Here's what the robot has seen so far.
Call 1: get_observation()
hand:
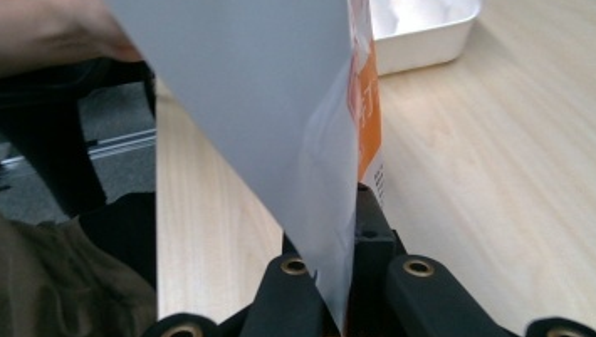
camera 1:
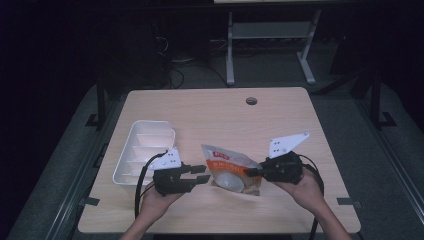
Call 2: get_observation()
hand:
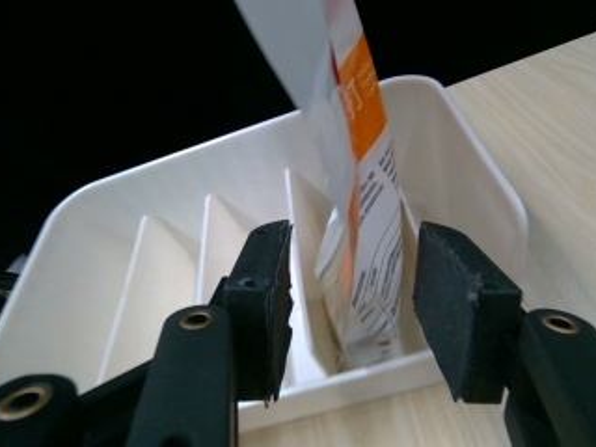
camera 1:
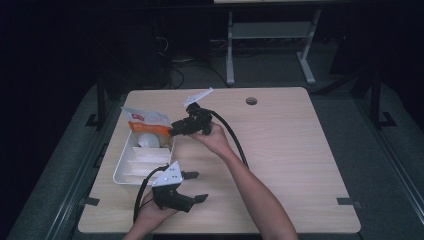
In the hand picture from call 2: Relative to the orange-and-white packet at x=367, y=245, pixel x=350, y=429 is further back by three centimetres.
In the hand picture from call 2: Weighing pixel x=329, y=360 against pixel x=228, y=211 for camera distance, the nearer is pixel x=329, y=360.
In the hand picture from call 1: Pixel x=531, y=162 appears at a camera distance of twenty-nine centimetres.
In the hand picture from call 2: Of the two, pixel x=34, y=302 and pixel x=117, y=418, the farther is pixel x=34, y=302.
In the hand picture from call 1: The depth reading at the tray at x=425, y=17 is forty-one centimetres.
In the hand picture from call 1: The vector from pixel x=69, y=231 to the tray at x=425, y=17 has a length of forty-five centimetres.
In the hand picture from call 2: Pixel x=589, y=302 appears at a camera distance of twenty centimetres.
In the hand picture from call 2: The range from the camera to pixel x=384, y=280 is seventeen centimetres.
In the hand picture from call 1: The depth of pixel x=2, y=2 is thirty-one centimetres.
